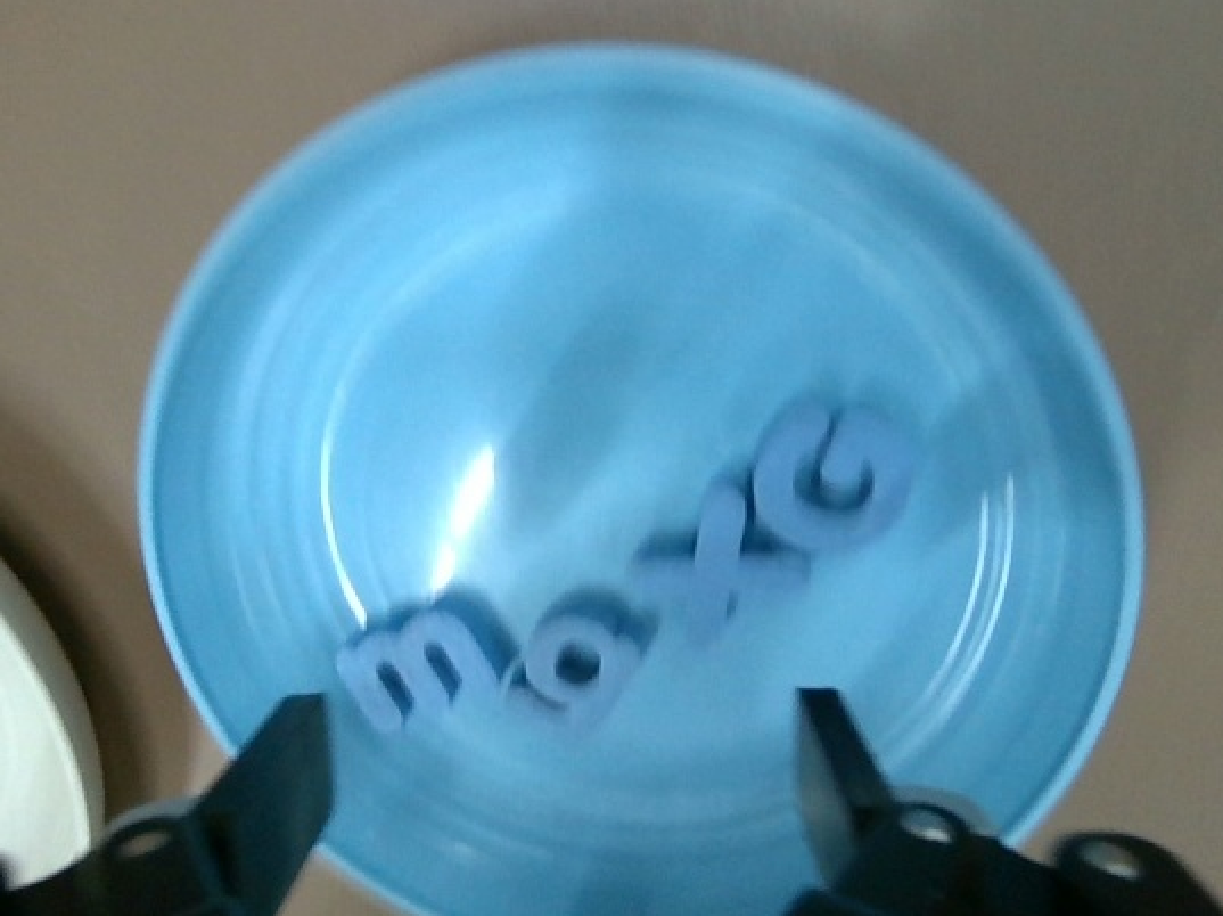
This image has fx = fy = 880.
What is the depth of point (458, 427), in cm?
19.5
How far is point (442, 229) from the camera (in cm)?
17.7
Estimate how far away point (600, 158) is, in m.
0.168
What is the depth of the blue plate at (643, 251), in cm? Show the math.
True span ≈ 19.4 cm
Opposite edges: (140, 489), (1139, 489)
Span in the image = 1139 - 140 = 999 px
Distance = focal length · true span / span in the image = 880 · 19.4 / 999 = 17.1 cm
